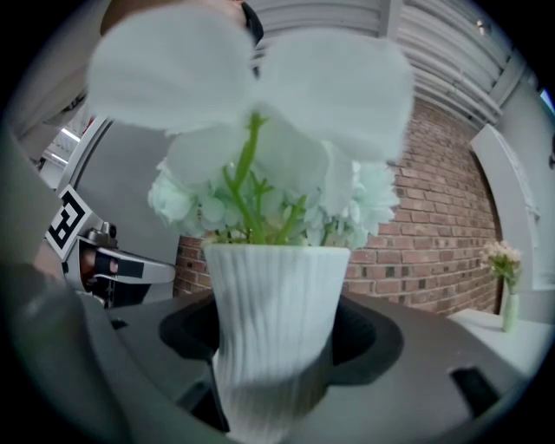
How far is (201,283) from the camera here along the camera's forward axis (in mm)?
553

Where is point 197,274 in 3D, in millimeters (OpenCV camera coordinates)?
(-411, 269, 569)

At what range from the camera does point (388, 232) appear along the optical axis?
443 millimetres

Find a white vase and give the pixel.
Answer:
(273, 285)

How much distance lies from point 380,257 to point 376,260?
0.019m

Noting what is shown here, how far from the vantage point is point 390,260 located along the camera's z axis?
1.363ft

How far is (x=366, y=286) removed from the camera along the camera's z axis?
413 mm

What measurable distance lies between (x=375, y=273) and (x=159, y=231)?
0.922 meters

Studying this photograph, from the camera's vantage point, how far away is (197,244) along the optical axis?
0.606m

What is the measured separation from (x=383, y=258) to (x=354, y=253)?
129mm

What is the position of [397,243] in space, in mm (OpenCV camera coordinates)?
(487, 91, 424)

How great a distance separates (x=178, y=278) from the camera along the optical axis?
23.13 inches

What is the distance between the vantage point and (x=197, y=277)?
1.857 feet

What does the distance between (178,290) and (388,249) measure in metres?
1.047

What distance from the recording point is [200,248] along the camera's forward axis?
1.958 feet
